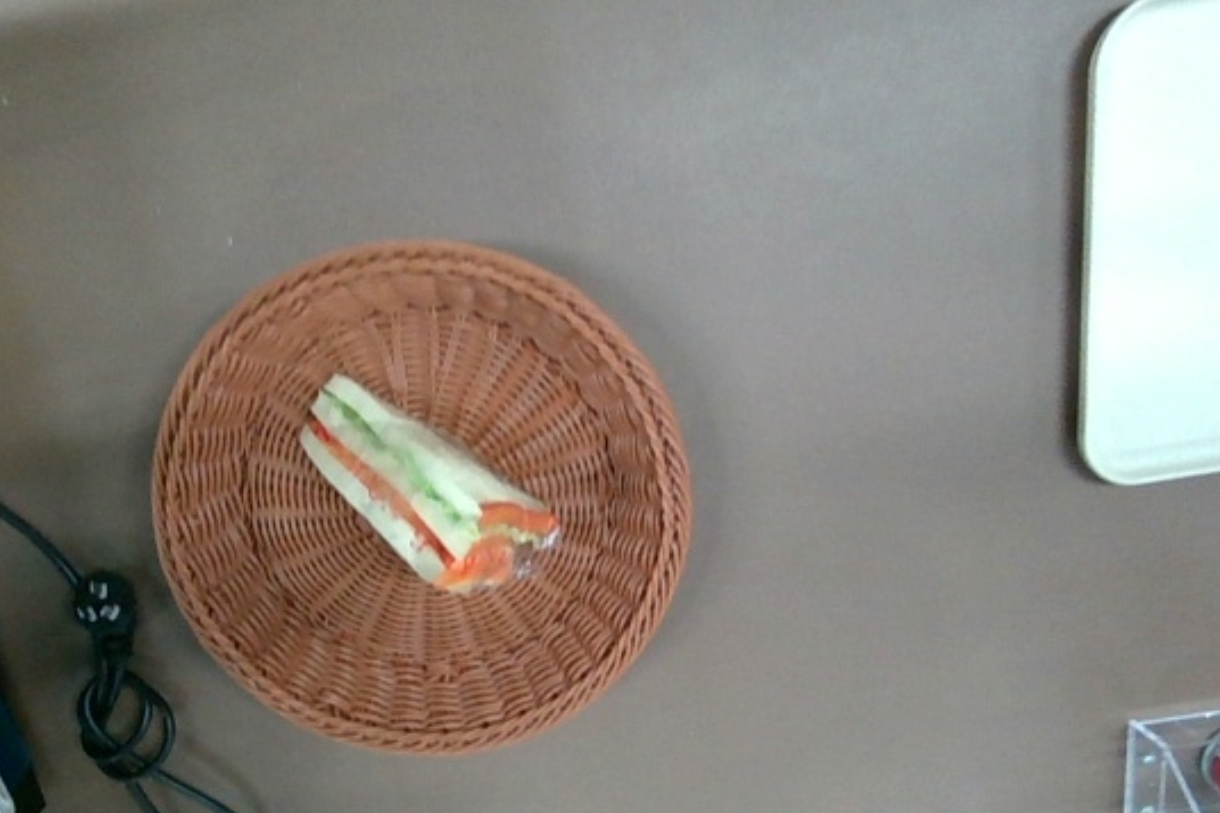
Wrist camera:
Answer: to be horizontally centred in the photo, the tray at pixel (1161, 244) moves left.
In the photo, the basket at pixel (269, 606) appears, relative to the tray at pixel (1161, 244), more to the left.
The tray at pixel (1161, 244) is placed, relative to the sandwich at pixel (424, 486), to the right in this shot.
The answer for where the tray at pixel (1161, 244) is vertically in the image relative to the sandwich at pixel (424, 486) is up.
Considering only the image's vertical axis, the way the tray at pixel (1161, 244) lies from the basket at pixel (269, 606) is up.
